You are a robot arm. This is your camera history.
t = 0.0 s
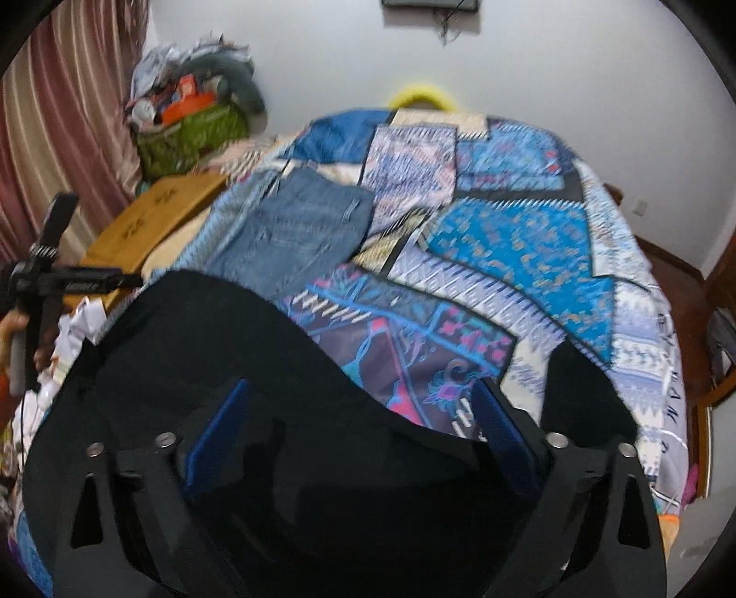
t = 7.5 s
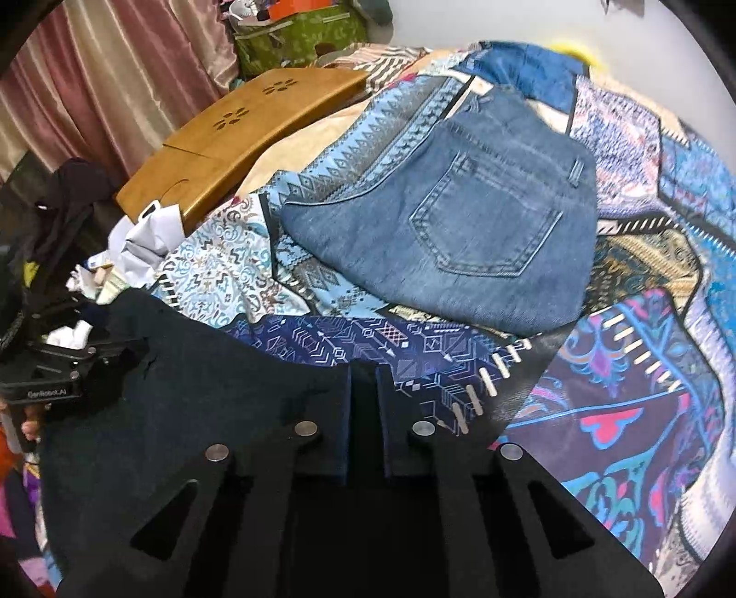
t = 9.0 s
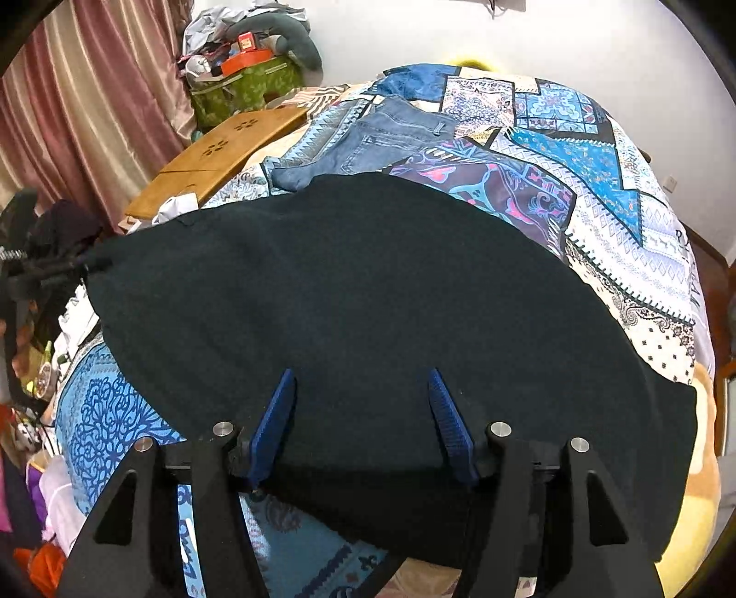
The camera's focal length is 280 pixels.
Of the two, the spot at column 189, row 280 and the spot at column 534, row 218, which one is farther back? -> the spot at column 534, row 218
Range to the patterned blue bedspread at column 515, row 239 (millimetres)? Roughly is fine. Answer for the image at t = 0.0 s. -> 274 mm
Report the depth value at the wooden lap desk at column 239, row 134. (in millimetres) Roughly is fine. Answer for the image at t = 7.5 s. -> 380 mm
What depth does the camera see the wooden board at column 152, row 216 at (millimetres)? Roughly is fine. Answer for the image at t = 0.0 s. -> 547 mm
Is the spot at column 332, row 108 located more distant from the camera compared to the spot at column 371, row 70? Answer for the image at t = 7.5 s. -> no
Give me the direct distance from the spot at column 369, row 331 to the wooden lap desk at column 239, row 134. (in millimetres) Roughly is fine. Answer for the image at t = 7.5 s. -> 422 mm
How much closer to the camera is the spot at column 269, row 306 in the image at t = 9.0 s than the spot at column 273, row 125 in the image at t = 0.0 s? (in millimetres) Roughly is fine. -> 1194 mm
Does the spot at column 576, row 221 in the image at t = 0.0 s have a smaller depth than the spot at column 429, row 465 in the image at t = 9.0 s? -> no
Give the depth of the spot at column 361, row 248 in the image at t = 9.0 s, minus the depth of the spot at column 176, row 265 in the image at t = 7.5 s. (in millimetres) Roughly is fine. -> -68 mm
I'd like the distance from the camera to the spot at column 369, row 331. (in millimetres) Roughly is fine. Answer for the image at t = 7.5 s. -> 164 mm
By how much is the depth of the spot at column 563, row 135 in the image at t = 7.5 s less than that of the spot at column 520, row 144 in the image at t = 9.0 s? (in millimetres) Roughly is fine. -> 50 mm
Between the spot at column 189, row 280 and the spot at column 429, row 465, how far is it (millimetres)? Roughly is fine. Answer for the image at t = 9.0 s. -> 178 mm
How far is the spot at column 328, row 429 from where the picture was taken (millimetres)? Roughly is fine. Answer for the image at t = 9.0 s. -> 109 mm
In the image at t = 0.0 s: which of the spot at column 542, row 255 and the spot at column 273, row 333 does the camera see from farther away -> the spot at column 542, row 255
